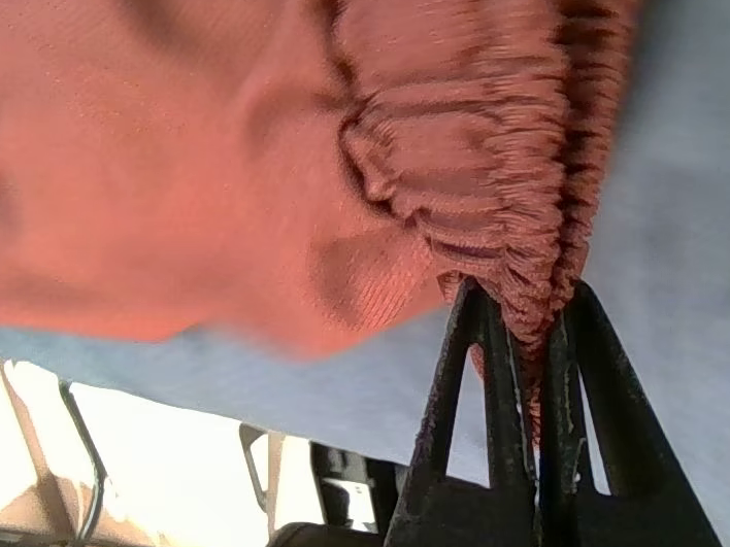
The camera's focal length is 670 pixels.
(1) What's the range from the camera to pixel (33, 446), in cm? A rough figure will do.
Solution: approximately 162 cm
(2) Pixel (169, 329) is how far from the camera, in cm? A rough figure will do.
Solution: approximately 32 cm
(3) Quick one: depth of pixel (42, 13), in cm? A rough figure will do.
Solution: approximately 24 cm
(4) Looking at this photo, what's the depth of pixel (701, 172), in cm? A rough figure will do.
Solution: approximately 18 cm
